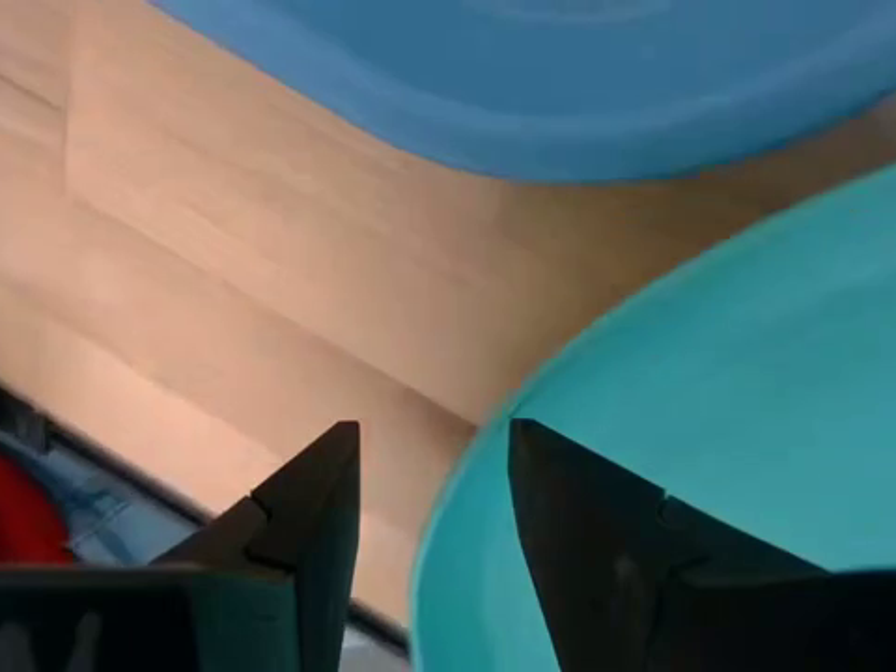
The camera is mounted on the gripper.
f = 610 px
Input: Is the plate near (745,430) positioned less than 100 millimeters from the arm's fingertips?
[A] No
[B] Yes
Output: [B]
